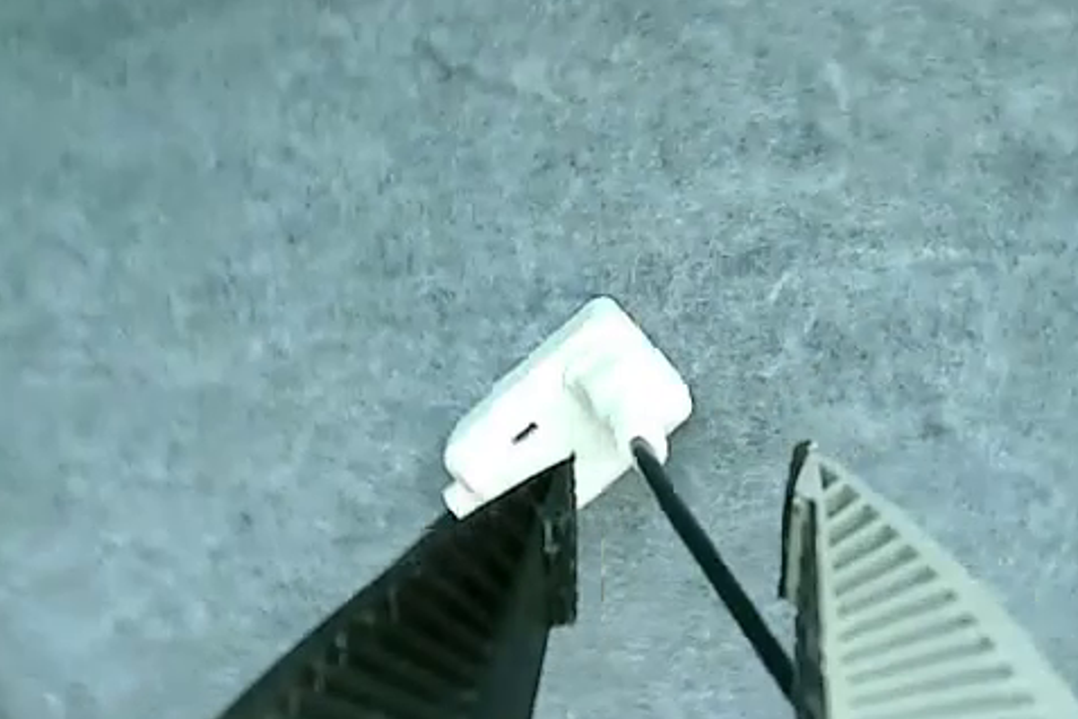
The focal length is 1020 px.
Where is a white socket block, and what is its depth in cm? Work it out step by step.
Position in the image: (570, 403)
Opposite edges: (506, 376), (605, 487)
Size in the image = √((605 − 506)² + (487 − 376)²) = 149 px
Physical size ≈ 3.2 cm
Depth = focal length × physical size / size in the image = 1020 × 3.2 / 149 = 21.9 cm
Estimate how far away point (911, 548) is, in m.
0.109
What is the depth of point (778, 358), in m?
0.227
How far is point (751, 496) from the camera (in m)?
0.236
